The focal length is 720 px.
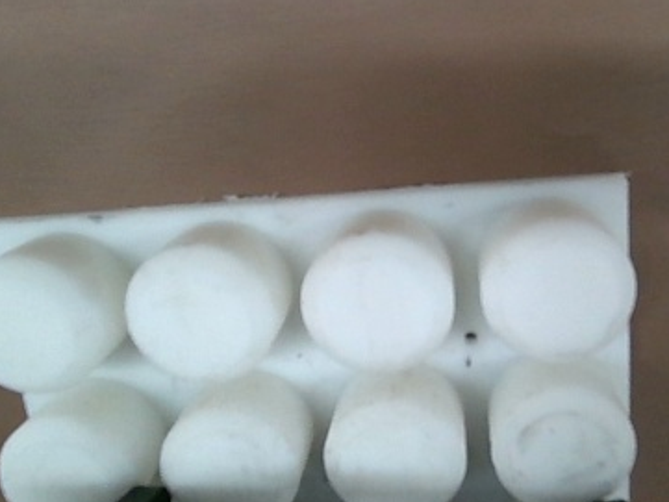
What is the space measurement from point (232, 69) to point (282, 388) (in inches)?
2.56

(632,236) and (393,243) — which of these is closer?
(393,243)

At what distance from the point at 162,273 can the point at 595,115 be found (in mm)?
90

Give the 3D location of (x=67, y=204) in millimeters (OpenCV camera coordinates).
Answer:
(-59, -10, 169)

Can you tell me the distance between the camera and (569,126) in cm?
14.4

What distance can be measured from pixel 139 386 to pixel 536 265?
8.5 cm

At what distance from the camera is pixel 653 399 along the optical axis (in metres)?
0.159

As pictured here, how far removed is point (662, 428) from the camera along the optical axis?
159mm

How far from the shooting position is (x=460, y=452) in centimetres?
13.1

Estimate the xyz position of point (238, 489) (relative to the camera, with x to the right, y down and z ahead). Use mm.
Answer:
(-18, 45, 140)

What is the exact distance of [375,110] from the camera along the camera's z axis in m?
0.149

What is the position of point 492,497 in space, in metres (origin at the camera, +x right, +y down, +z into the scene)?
(0.032, 0.051, 0.146)

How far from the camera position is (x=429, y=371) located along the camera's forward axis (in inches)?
5.44

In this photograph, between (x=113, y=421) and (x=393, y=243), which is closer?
(x=393, y=243)

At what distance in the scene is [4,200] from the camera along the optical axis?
0.170 metres

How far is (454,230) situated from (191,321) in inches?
1.97

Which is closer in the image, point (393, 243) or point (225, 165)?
point (393, 243)

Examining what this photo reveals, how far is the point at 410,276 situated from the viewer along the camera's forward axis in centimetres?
12.2

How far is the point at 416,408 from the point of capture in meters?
0.130

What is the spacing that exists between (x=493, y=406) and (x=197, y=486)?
0.190ft

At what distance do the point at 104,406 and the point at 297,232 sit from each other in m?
0.052
